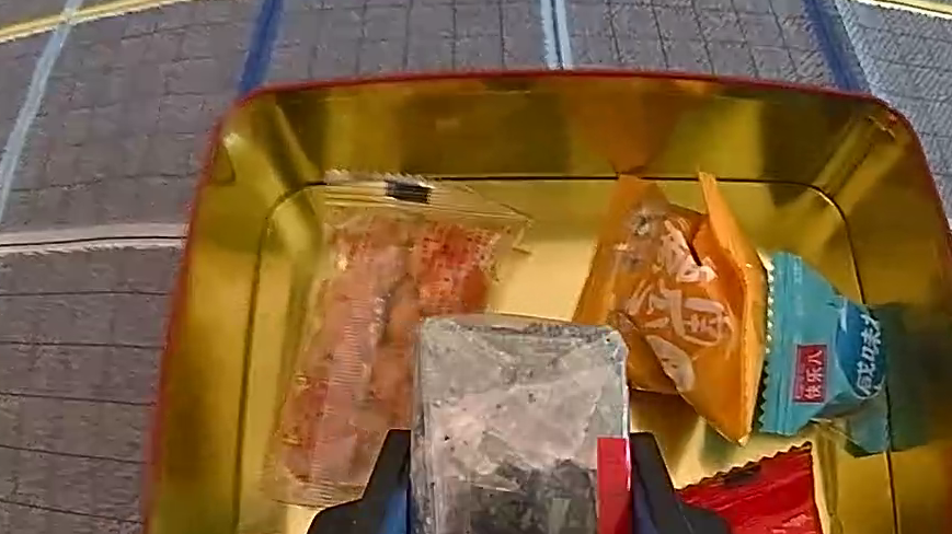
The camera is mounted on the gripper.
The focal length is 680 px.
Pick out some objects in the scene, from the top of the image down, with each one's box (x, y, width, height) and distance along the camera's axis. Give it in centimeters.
1. orange snack packet: [574, 173, 192, 268]; 14.6 cm
2. orange snack packet: [266, 175, 260, 331]; 16.3 cm
3. teal candy packet: [758, 252, 127, 184]; 14.3 cm

